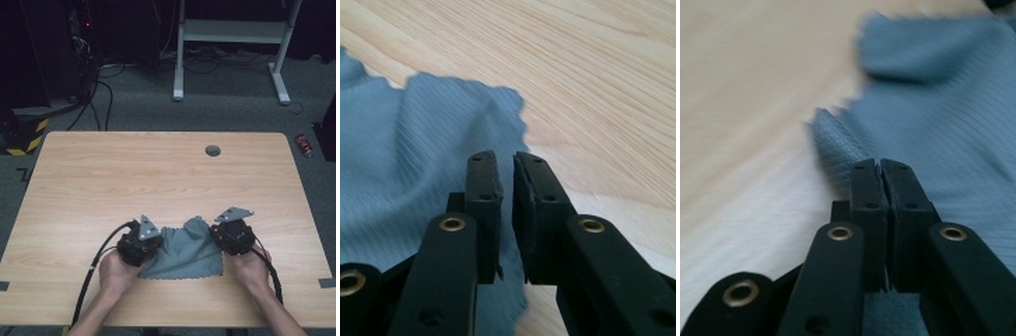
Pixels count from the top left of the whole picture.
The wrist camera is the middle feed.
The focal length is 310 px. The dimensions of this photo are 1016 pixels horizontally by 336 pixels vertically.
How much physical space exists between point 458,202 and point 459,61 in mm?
108

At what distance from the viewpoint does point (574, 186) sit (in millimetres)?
142

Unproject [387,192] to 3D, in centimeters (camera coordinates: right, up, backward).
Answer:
(-4.1, -0.8, -10.0)

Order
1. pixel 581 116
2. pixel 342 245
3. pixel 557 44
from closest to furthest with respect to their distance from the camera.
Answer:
pixel 342 245 < pixel 581 116 < pixel 557 44

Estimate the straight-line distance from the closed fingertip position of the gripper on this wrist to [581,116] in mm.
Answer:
69

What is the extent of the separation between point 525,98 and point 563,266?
0.340 ft

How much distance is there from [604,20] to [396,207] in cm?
17.3

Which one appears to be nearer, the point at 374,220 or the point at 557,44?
the point at 374,220

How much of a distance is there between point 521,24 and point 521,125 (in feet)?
0.239

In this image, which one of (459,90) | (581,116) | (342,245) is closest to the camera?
(342,245)

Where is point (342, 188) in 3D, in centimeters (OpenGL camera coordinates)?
(-5.7, -0.7, -9.9)

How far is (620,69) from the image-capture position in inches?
7.02

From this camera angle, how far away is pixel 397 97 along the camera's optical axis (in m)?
0.141

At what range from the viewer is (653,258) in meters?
0.133

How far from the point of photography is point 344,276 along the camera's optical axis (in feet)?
0.184

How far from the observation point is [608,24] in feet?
0.636

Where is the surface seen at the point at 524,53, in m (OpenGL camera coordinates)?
(0.009, 0.065, -0.174)

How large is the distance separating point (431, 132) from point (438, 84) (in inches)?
1.17

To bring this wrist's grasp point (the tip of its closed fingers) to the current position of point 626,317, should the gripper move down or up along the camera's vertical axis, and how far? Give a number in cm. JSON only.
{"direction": "down", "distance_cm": 1.6}

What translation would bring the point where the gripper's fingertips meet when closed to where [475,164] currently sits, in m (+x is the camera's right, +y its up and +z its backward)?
(-0.008, 0.008, 0.020)

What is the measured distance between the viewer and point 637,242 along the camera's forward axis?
5.31 inches

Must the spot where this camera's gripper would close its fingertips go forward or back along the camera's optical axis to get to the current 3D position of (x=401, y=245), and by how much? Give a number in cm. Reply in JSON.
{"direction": "back", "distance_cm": 1.9}

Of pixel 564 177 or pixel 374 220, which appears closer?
pixel 374 220

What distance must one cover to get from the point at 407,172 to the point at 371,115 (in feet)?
0.141

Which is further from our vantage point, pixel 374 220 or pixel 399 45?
pixel 399 45

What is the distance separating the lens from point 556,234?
0.077 m

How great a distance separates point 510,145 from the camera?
132 mm
